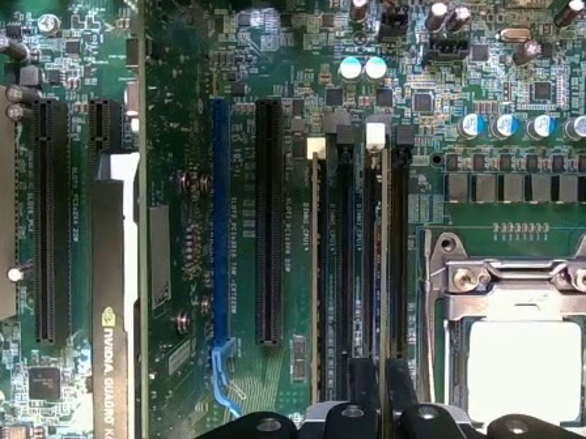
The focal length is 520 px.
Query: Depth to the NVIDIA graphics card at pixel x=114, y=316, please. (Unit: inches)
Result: Approximately 5.2 inches.
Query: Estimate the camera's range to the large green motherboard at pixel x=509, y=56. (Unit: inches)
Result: Approximately 7.4 inches.
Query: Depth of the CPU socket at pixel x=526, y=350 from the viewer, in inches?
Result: Approximately 7.3 inches.
